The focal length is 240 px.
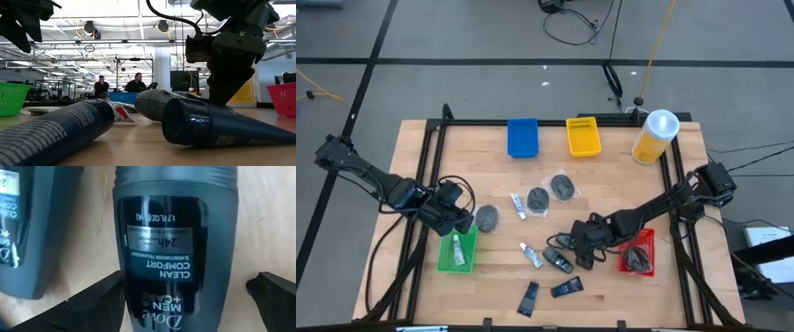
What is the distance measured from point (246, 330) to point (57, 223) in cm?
9.4

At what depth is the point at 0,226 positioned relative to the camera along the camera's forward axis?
9.8cm

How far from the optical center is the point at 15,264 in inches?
4.04

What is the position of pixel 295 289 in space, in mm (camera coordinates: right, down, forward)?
(51, 14, 80)

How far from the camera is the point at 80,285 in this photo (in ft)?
0.40

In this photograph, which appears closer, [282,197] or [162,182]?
[162,182]

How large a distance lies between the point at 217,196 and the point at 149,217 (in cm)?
2.3

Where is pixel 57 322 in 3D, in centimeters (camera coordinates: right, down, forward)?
(-2.2, 1.8, 6.3)

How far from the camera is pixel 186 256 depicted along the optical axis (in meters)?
0.08

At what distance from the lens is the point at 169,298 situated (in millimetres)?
84

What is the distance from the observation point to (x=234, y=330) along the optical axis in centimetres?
10.6

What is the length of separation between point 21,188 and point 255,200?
9.6cm

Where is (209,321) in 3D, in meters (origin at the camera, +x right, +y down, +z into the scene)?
(0.023, 0.026, 0.088)

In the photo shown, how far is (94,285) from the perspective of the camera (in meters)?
0.09

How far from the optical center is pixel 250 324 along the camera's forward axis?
105mm

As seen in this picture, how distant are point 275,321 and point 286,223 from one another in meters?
0.04

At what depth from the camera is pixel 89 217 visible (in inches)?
4.76

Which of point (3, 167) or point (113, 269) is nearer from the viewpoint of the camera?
point (3, 167)

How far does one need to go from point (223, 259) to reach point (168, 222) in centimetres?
2.4

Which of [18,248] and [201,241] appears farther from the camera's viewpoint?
[18,248]

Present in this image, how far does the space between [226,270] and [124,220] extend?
0.04 m
